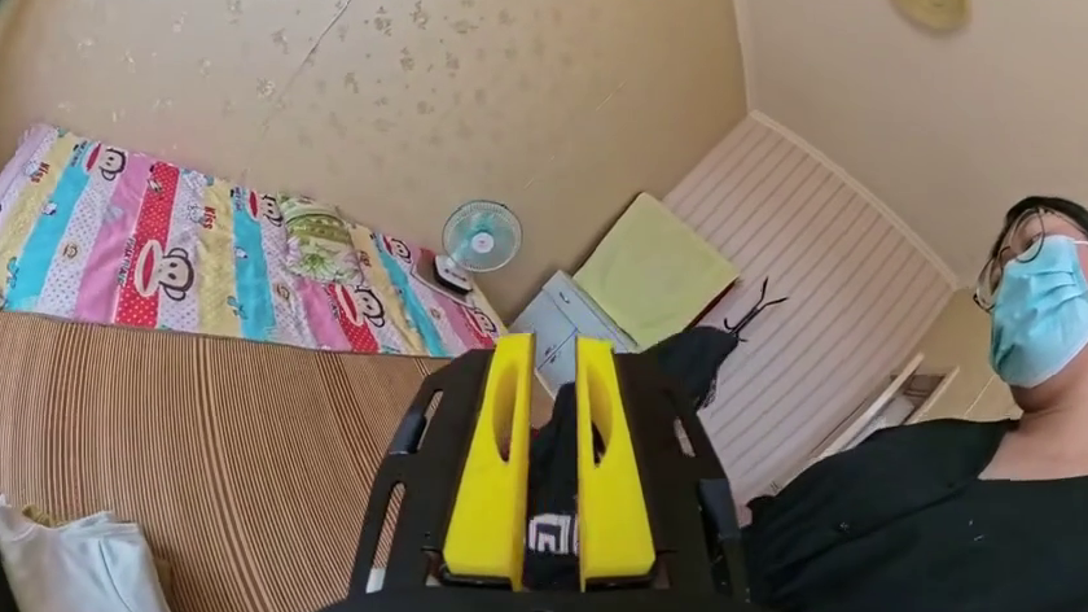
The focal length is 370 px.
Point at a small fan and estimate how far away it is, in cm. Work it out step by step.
Position in the image: (483, 236)
Opposite edges: (443, 236), (521, 236)
Size in the image = 521 - 443 = 78 px
Actual size ≈ 35.8 cm
Distance = focal length · actual size / size in the image = 370 · 35.8 / 78 = 169.8 cm
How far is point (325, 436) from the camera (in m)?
0.683
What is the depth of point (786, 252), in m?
2.406
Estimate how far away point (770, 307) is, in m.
2.419
